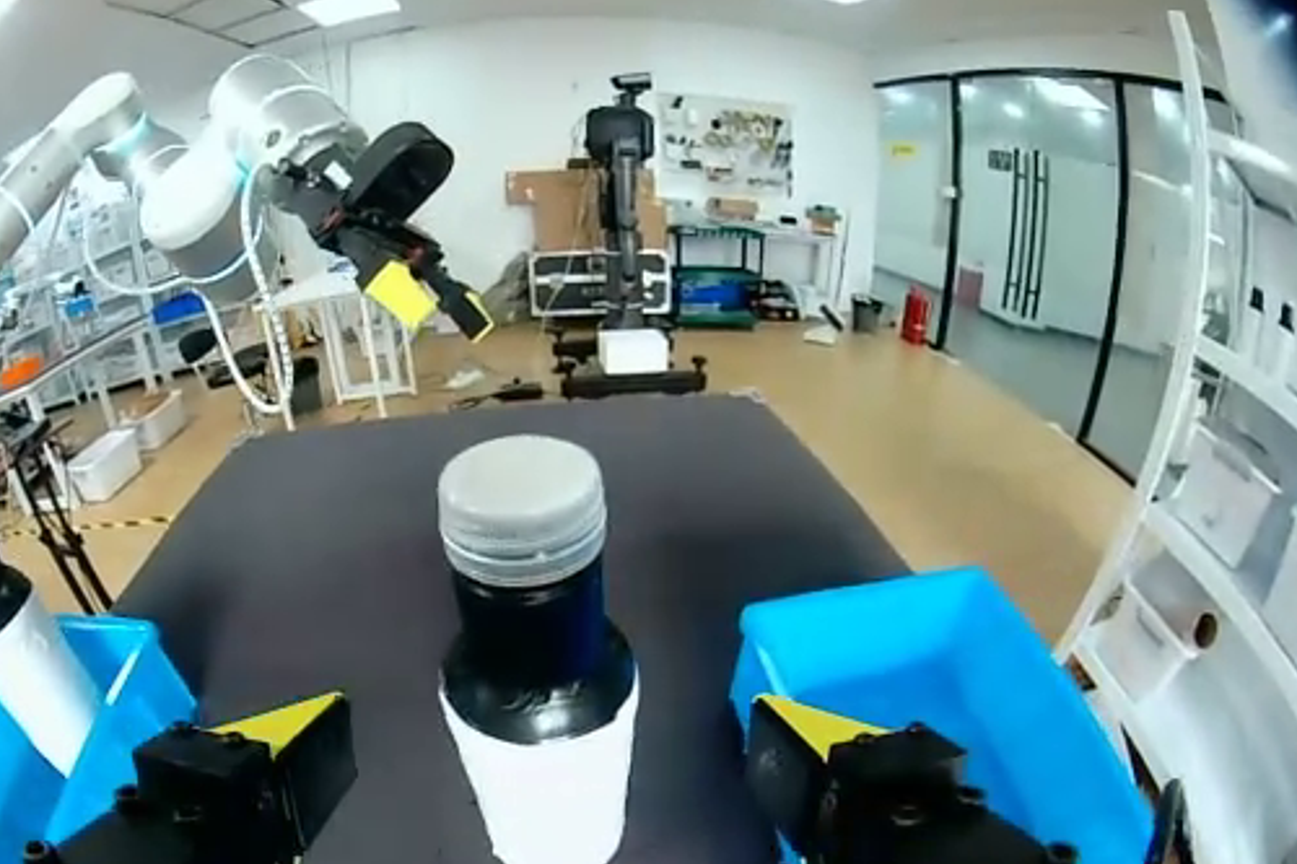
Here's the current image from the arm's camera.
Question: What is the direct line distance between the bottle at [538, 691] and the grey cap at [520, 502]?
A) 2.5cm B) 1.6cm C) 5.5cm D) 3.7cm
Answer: C

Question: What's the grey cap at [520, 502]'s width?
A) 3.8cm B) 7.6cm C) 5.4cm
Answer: A

